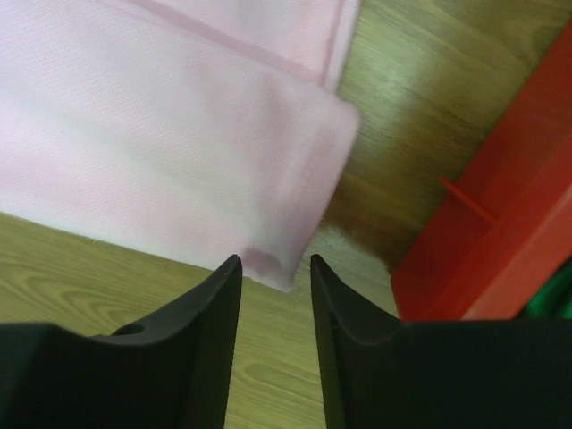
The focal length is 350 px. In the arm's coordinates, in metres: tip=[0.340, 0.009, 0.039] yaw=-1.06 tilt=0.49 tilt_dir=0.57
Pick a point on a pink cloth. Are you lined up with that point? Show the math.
Pink cloth: at (152, 138)
Going straight down, the gripper lands at: (275, 249)
Offset right in the picture ~ -0.049 m
Offset up in the picture ~ 0.050 m
Picture right, in the arm's axes = (cos(yaw), sin(yaw)) = (cos(-1.06), sin(-1.06)) = (0.489, -0.872)
Picture up, in the arm's axes = (-sin(yaw), cos(yaw)) = (0.872, 0.489)
Move = offset right * picture right + offset up * picture up = -0.049 * (0.489, -0.872) + 0.050 * (0.872, 0.489) = (0.020, 0.067) m
Goal = tip + move = (0.340, 0.009) + (0.020, 0.067) = (0.360, 0.076) m
Distance to move = sqrt(0.020**2 + 0.067**2) = 0.070 m
Lined up (within 0.02 m)? 0.070 >= 0.02, so no
